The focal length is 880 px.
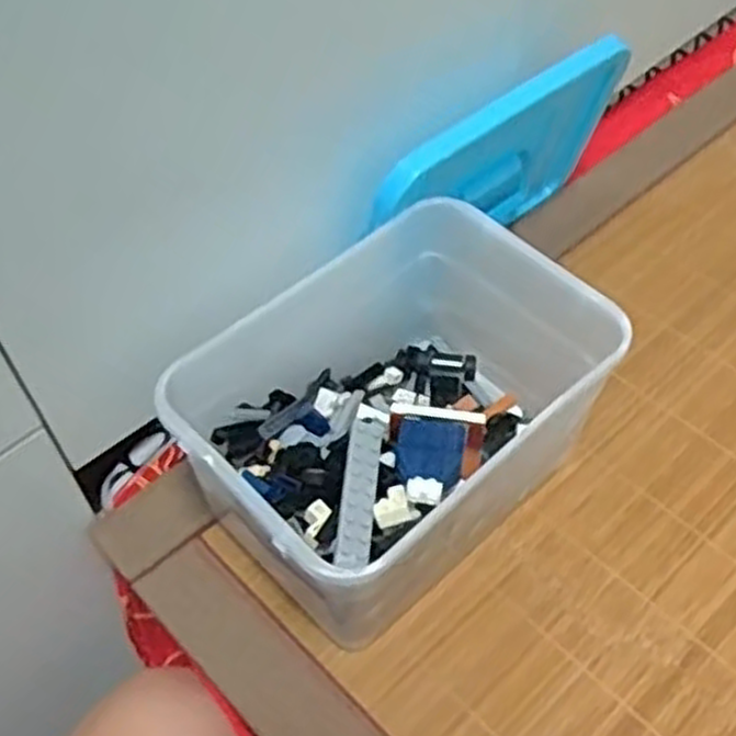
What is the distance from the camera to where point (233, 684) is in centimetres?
46.5

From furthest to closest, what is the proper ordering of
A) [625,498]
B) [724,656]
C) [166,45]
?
1. [625,498]
2. [724,656]
3. [166,45]

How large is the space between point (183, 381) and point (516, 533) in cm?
21.1

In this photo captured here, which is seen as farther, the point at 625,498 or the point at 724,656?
the point at 625,498

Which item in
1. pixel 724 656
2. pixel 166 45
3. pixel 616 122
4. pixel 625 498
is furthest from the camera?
pixel 616 122

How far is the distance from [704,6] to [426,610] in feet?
1.91

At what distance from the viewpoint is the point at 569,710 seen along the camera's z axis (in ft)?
1.45

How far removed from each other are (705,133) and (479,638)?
0.50 meters

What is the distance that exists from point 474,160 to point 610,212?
18.1cm

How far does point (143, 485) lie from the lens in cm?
53.9

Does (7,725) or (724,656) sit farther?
(7,725)

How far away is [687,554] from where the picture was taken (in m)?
0.50

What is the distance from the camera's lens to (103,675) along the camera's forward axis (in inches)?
21.82

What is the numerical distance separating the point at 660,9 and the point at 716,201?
0.16 meters

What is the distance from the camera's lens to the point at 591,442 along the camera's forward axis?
0.55 m

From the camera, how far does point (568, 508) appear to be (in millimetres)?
520

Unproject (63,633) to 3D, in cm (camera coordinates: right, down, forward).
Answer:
(-18.5, 16.2, 53.0)

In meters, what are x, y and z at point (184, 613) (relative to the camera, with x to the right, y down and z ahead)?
(-0.103, 0.139, 0.489)

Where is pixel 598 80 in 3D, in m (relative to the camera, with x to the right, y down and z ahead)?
(0.153, -0.189, 0.587)

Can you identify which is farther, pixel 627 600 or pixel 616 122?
pixel 616 122

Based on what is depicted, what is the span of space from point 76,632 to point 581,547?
1.019 ft

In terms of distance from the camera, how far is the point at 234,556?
0.51 m

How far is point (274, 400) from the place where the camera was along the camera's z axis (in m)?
0.51
